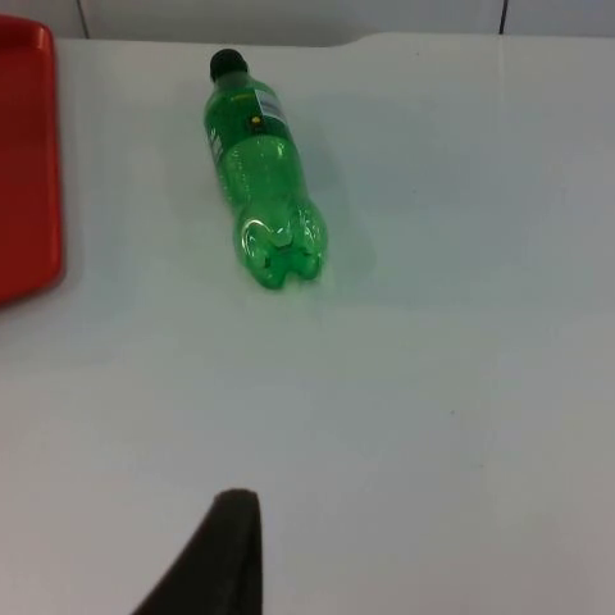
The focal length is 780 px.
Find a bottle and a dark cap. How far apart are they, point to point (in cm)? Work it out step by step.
Bottle: pixel (279, 236), depth ≈ 48.7 cm
Dark cap: pixel (226, 60), depth ≈ 63.7 cm
Offset in the image plane ≈ 16.7 cm
Depth offset = 63.7 - 48.7 = 15.0 cm
Total distance = √(offset in the image plane² + depth offset²) = √(16.7² + 15.0²) = 22.4 cm
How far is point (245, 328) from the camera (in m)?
0.499
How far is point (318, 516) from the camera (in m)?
0.412
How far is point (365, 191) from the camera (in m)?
0.580
